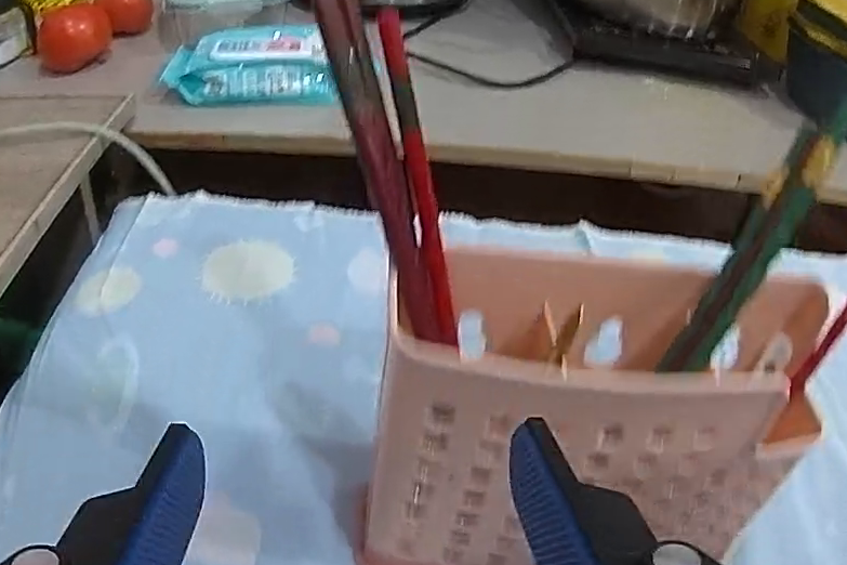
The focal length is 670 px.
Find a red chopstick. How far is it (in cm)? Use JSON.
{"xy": [414, 153], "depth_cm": 21.5}
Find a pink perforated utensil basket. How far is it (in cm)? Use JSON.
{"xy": [703, 446], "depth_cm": 20.2}
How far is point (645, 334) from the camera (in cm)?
25.2
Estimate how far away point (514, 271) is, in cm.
23.8
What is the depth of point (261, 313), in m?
0.404
